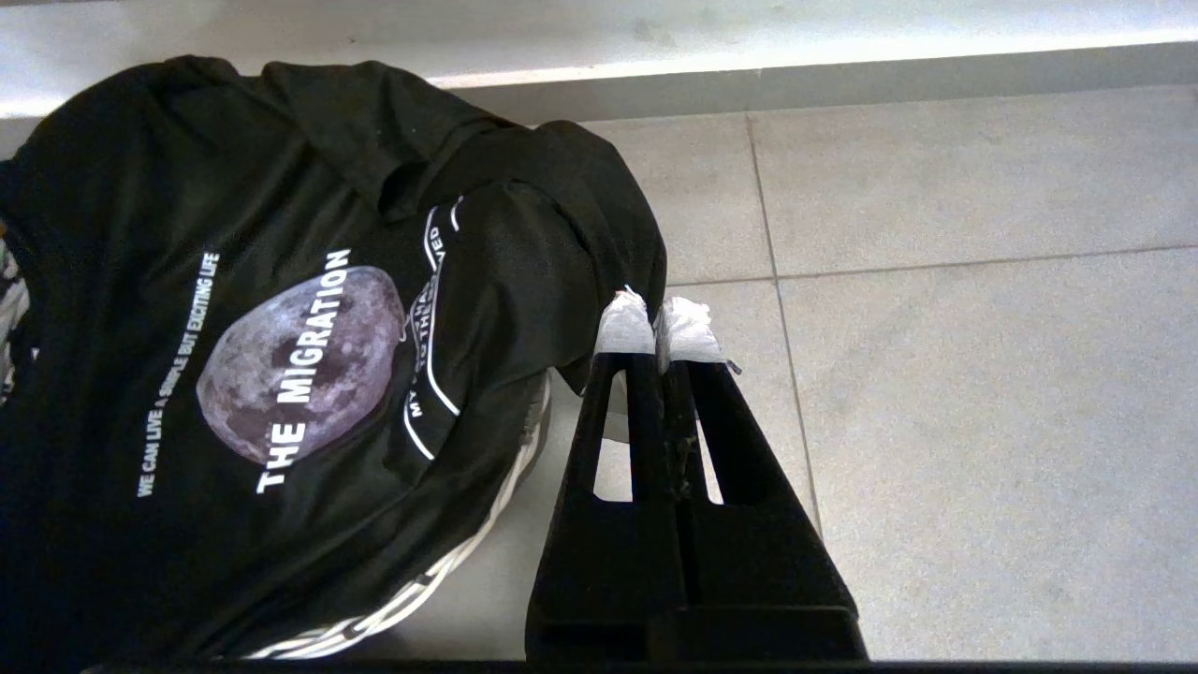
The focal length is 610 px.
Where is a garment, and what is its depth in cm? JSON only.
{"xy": [326, 254], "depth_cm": 38.4}
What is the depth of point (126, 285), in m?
0.353
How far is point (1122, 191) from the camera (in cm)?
71.6
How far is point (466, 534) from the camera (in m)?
0.298
